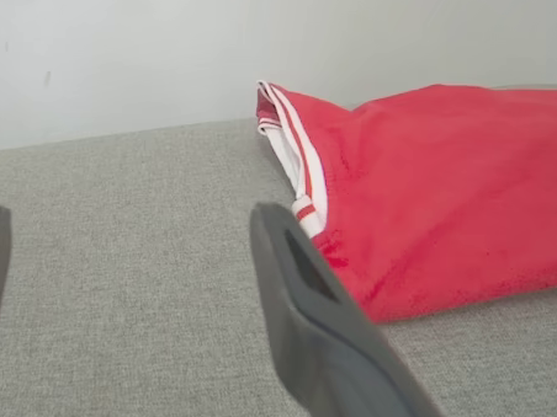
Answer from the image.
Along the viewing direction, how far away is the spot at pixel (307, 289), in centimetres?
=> 9.3 centimetres
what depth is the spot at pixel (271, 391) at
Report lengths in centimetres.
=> 22.8 centimetres
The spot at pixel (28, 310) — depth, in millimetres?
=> 253 millimetres
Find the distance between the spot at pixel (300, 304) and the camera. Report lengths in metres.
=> 0.091 metres
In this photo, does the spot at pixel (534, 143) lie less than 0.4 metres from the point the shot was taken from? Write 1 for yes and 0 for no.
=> 1
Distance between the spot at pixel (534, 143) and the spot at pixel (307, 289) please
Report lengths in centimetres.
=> 26.8 centimetres
